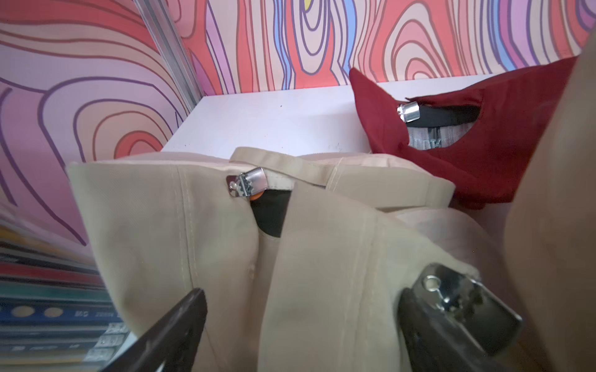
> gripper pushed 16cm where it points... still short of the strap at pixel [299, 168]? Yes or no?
No.
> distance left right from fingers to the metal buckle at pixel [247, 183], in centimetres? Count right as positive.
-4.0
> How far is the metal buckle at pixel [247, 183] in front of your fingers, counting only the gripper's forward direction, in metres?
0.080
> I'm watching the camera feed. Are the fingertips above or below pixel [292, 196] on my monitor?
Below.
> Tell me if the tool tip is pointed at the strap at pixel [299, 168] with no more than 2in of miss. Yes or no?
Yes.
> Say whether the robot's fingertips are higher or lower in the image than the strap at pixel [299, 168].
Lower.
